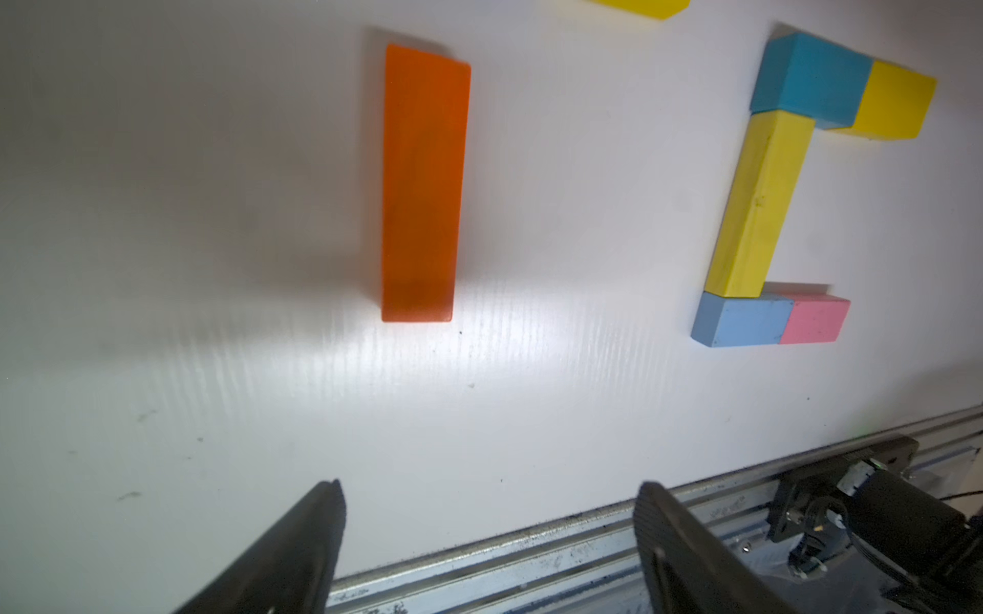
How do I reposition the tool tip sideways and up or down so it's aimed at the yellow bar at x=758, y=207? About 5.5 in right and 2.0 in up.
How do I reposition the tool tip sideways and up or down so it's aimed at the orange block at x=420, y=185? About 1.0 in left and 2.7 in up.
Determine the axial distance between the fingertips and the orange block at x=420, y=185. Approximately 2.7 in.
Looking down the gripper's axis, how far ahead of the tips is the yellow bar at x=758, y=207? Around 4.6 in to go.
